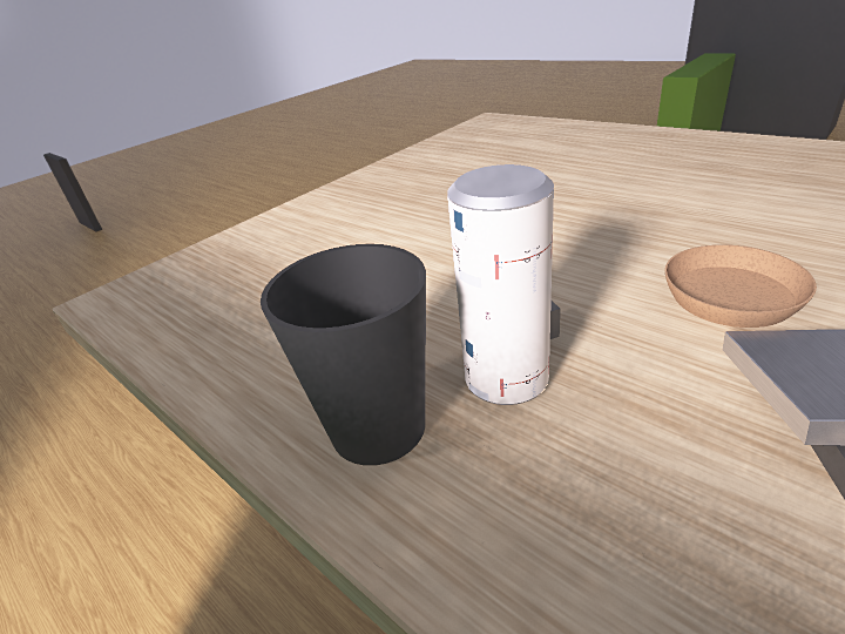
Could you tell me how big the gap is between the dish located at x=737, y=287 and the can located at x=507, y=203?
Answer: ~11.3 centimeters
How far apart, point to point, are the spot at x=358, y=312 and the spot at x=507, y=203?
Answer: ~11.3 centimeters
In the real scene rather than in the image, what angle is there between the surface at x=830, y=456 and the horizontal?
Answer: ~90°
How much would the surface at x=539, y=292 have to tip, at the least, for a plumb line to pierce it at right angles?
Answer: ~90°
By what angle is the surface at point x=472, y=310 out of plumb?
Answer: ~0°
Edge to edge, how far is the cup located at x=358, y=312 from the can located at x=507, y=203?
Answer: ~2.0 centimeters
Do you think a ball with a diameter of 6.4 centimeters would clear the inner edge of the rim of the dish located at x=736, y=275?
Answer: Yep
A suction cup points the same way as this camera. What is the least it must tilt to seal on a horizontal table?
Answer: ~56°
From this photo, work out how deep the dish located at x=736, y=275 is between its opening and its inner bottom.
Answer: ~1.5 centimeters
